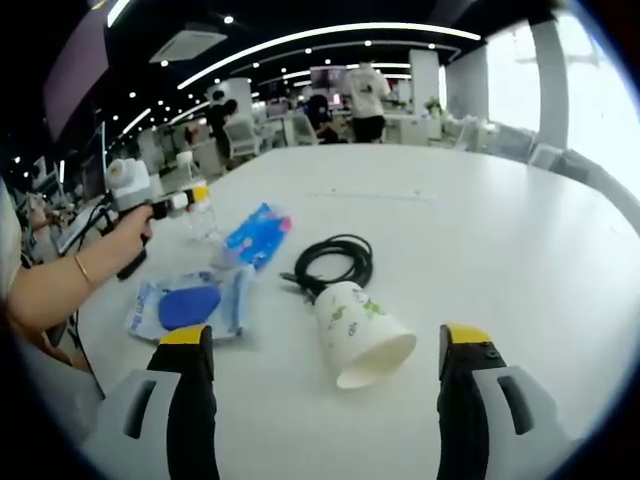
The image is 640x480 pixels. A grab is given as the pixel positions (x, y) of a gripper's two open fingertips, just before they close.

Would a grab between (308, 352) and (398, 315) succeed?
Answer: Yes

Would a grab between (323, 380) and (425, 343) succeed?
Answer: Yes

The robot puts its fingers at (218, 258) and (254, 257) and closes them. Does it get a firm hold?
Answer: Yes

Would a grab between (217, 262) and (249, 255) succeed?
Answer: Yes

